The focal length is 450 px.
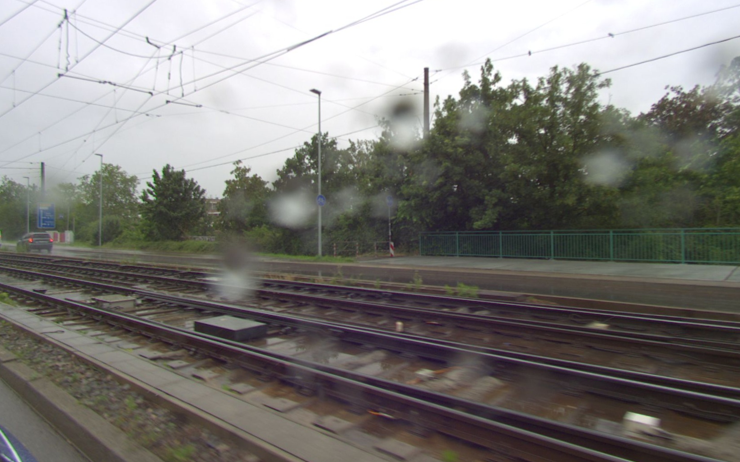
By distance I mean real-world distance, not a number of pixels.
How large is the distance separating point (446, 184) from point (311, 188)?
14347mm

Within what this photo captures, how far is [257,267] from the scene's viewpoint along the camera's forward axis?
2161 cm

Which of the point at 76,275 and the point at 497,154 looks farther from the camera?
the point at 497,154

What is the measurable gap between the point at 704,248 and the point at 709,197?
463 cm

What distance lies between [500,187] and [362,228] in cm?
1015

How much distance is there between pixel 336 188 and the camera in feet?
112

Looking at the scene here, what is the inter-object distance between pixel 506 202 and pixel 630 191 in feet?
16.9

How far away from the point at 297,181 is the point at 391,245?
1224 centimetres

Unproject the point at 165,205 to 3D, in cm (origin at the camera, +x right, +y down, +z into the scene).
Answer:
(-1525, -184, 3351)

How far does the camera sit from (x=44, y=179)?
62.7 m

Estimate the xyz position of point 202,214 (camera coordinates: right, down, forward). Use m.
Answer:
(-13.30, -1.26, 35.78)

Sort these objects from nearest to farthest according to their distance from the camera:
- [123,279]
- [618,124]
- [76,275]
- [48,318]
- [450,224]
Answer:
[48,318] < [123,279] < [76,275] < [618,124] < [450,224]

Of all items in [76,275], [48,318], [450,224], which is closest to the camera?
[48,318]

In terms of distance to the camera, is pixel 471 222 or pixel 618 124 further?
pixel 471 222

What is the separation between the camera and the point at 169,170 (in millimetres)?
35127

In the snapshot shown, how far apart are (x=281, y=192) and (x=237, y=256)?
22.6ft

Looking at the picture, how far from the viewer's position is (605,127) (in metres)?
22.2

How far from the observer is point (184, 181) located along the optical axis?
3614 cm

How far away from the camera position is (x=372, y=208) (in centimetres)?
2664

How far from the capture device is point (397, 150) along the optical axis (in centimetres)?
2676

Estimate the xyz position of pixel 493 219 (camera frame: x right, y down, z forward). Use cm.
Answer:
(561, -50, 2046)

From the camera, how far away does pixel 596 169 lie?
19.3 m

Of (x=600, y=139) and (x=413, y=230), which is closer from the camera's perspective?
(x=600, y=139)
